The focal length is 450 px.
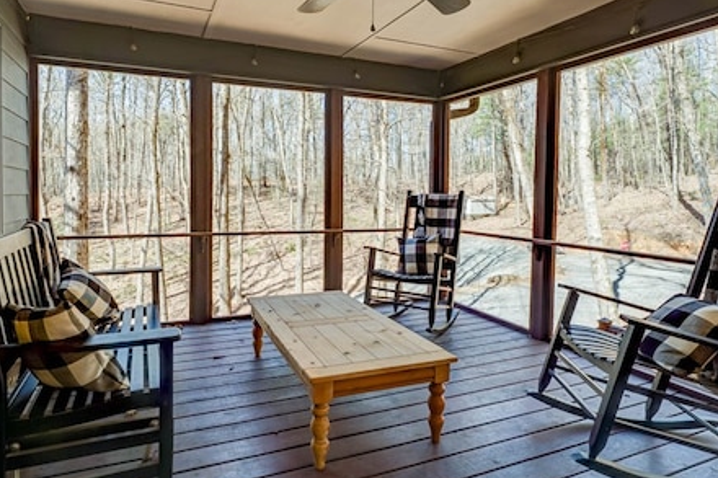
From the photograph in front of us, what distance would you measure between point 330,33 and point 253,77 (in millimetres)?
797

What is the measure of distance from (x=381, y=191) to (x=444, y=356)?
319 centimetres

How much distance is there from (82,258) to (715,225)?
15.8 feet

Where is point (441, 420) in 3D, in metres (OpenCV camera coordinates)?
(0.38, 0.83, 2.23)

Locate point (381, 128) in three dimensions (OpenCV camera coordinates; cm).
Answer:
(23, -124, 489)

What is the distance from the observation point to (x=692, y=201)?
3366mm

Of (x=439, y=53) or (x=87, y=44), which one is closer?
(x=87, y=44)

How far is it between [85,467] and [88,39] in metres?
2.96

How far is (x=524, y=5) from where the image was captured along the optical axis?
3101 millimetres

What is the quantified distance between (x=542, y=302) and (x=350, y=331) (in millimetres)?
2004

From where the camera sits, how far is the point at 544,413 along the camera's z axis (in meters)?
2.59

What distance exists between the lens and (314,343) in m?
2.29

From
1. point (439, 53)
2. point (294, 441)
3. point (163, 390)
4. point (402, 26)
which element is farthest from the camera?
point (439, 53)

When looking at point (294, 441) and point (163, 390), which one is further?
point (294, 441)

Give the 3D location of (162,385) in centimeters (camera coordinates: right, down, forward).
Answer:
(-73, 54, 168)

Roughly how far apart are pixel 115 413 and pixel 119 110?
3074 millimetres

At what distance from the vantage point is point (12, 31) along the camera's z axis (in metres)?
2.70

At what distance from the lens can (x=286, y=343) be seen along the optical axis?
229cm

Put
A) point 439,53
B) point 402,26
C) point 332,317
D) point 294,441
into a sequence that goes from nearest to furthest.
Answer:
1. point 294,441
2. point 332,317
3. point 402,26
4. point 439,53

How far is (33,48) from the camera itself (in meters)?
3.08

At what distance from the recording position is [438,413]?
2.23m

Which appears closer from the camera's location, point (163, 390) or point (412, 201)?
point (163, 390)

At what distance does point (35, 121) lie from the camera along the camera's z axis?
3.19 meters
